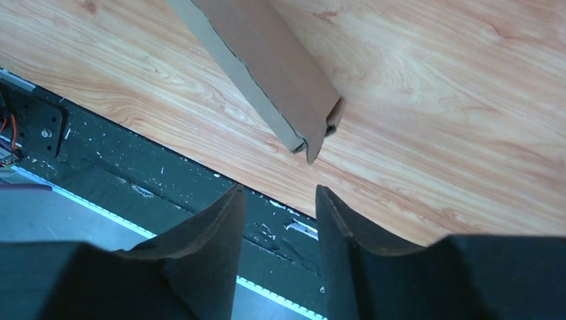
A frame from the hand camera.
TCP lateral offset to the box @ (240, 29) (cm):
left: 2
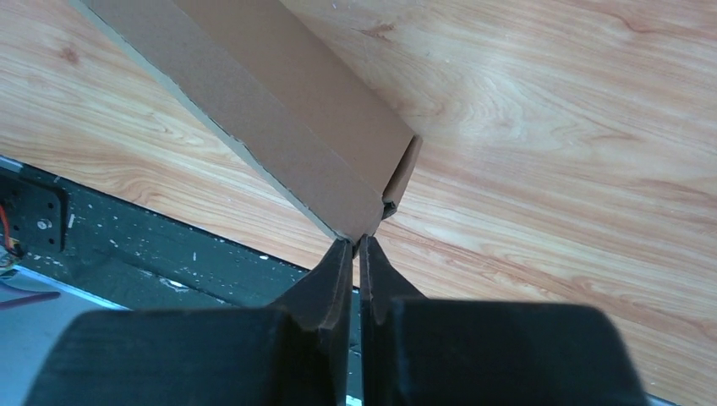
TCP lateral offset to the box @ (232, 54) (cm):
left: 5
